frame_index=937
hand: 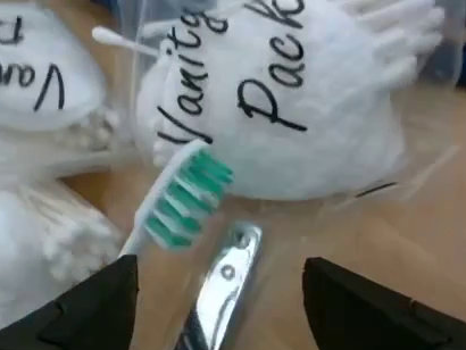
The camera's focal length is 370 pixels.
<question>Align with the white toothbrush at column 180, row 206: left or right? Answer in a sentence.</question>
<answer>For the white toothbrush at column 180, row 206, it's left.</answer>
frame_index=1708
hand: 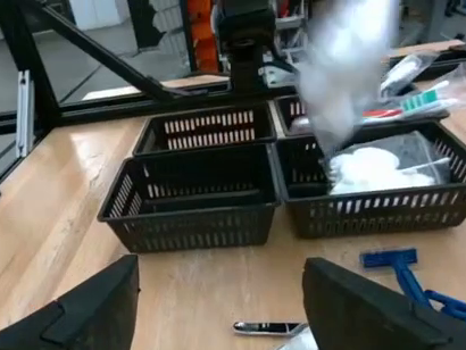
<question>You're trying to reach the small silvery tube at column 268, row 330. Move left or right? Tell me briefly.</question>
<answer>Should be right.</answer>
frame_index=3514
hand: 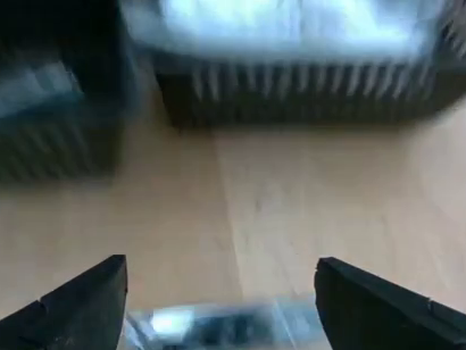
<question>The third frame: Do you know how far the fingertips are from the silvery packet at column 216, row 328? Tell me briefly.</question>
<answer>3.7 centimetres in a straight line.</answer>
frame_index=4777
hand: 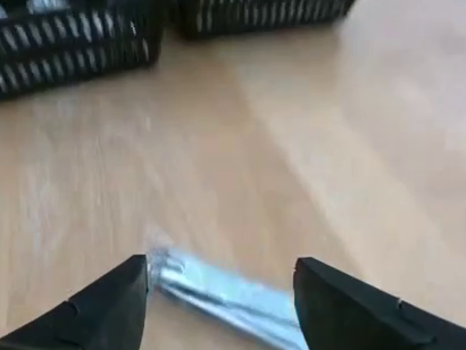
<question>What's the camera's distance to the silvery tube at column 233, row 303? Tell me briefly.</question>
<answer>Looks like 13.8 centimetres.</answer>
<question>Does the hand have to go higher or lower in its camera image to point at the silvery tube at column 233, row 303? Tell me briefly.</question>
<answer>Down.</answer>
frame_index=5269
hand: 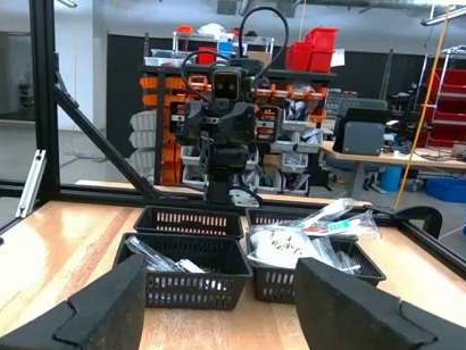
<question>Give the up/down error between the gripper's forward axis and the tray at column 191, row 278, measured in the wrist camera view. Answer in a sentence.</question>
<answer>Nudge it 16.1 centimetres down.</answer>
